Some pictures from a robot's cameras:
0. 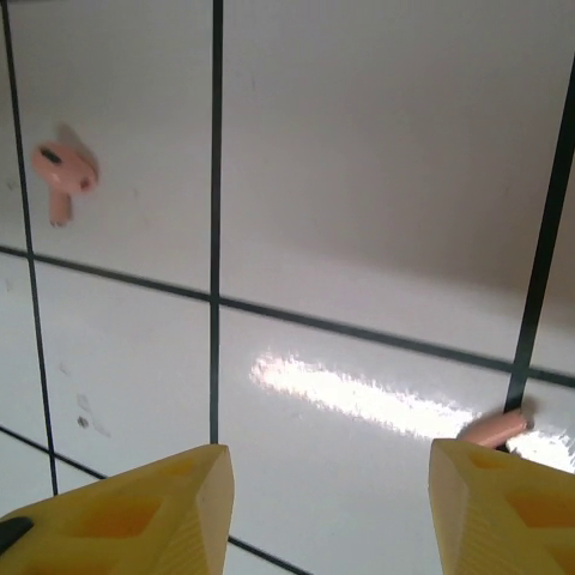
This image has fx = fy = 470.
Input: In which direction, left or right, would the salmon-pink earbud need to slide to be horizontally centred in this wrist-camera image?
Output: right
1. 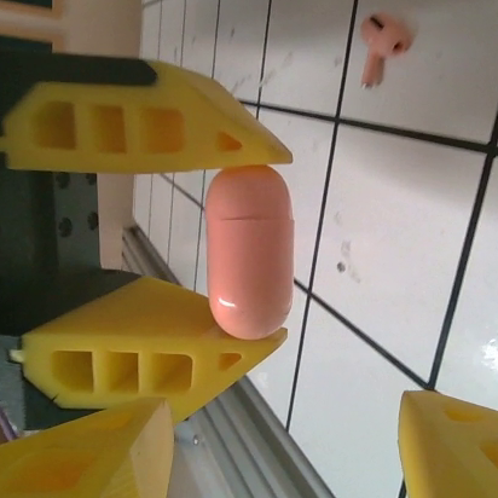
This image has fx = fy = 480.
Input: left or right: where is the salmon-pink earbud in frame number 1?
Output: right
